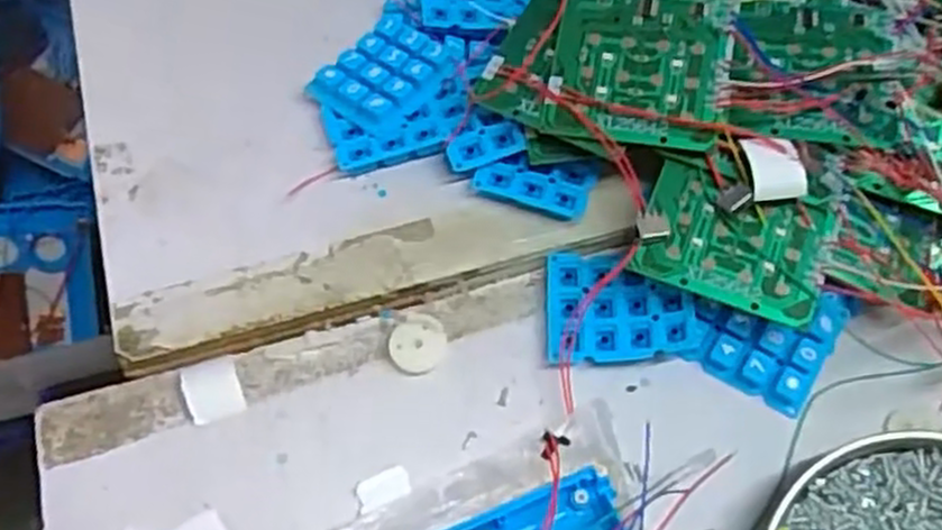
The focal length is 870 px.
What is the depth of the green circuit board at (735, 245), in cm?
34.6
